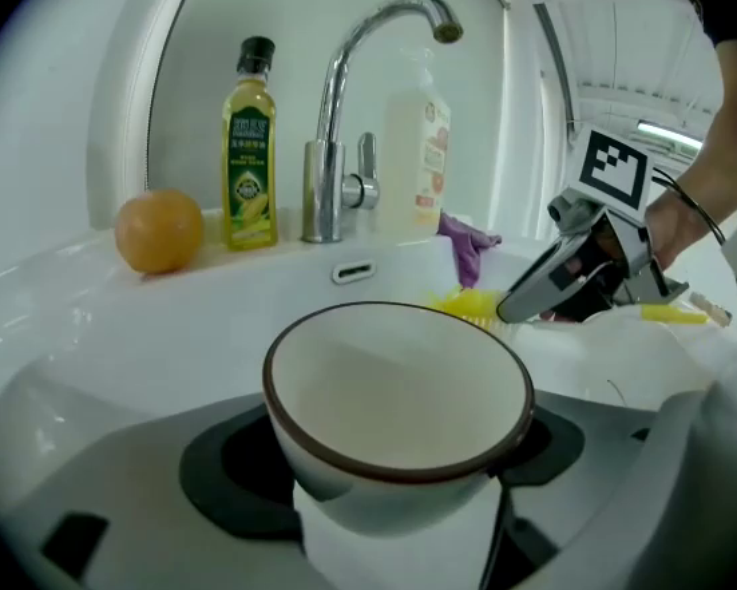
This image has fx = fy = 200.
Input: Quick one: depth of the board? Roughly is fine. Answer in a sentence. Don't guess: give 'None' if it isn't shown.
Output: None
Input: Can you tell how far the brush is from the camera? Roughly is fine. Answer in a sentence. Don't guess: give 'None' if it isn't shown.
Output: In camera coordinates, the brush has a depth of 21 cm.
